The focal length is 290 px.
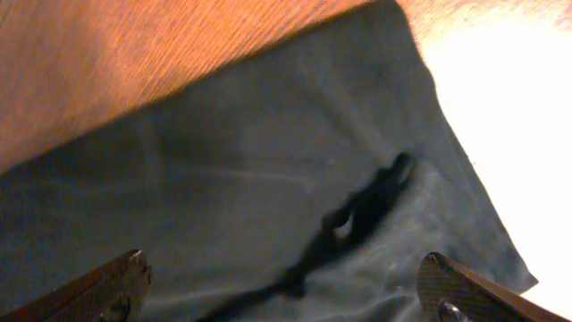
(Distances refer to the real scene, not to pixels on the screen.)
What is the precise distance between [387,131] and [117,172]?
0.197m

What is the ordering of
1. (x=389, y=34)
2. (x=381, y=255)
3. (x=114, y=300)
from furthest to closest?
(x=381, y=255) > (x=389, y=34) > (x=114, y=300)

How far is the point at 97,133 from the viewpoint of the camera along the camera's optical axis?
208 millimetres

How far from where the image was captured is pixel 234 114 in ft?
0.649

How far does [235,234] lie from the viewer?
222mm

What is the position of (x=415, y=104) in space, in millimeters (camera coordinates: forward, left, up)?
(187, -85, 36)

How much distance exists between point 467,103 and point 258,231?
16.8 centimetres

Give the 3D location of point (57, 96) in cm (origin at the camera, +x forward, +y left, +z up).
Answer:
(20.2, 15.9, 4.5)

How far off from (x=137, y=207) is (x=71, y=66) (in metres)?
0.108

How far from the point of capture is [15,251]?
241 millimetres

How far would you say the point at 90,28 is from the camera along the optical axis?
18.9 centimetres

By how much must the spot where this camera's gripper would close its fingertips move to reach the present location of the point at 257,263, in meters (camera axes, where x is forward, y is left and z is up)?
(0.133, 0.020, -0.046)

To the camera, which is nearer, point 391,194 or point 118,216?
point 391,194

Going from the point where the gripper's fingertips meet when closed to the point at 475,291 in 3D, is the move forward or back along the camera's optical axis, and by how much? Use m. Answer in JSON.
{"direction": "back", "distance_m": 0.026}

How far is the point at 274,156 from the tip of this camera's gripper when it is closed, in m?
0.115

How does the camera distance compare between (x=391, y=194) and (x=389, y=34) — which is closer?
(x=389, y=34)

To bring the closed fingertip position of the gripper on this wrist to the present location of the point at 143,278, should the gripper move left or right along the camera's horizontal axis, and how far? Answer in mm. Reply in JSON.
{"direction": "left", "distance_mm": 45}

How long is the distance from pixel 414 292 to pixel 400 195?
0.271 ft

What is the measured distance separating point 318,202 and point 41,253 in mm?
234

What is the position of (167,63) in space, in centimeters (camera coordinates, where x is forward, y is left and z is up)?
(19.2, 7.7, 6.4)

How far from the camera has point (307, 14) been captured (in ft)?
0.584

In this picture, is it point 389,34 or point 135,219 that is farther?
point 135,219

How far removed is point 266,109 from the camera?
195 millimetres

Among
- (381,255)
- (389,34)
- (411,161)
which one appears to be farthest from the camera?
(381,255)

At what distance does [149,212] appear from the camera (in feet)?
0.729

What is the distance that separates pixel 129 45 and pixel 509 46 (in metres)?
0.240

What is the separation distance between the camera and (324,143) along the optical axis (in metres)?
0.199
